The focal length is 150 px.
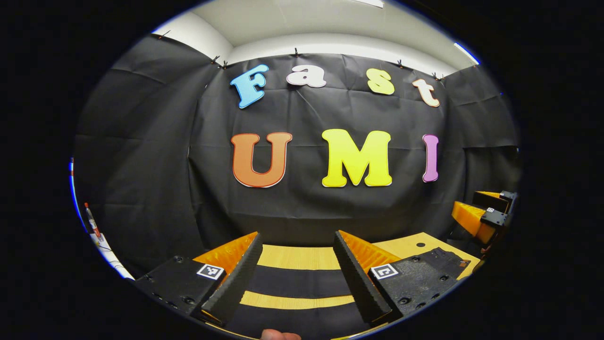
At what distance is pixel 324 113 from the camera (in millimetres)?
625

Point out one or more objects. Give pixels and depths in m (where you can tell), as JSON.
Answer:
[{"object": "wooden bench", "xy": [297, 257], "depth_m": 0.522}, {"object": "black cloth wall", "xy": [141, 165]}]

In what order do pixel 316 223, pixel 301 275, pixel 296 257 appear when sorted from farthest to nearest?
pixel 316 223, pixel 296 257, pixel 301 275

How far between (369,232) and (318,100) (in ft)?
2.41

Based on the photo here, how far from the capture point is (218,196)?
0.65m

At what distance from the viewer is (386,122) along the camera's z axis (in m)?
0.61

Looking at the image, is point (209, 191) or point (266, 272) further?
point (209, 191)

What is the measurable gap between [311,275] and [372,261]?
0.44 m

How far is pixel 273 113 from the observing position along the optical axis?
658 mm

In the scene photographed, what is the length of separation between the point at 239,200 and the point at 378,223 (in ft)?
2.14

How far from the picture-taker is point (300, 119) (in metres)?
0.65

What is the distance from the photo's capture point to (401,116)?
0.60 meters

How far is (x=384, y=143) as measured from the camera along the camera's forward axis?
598 millimetres

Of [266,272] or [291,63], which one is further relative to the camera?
[291,63]

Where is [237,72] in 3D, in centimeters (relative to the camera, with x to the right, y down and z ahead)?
(-39.6, -70.6, 66.6)

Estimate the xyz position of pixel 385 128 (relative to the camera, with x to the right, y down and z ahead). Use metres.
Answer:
(0.398, -0.241, 0.604)

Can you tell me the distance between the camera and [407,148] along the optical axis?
1.930 feet

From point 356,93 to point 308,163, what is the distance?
1.557 feet
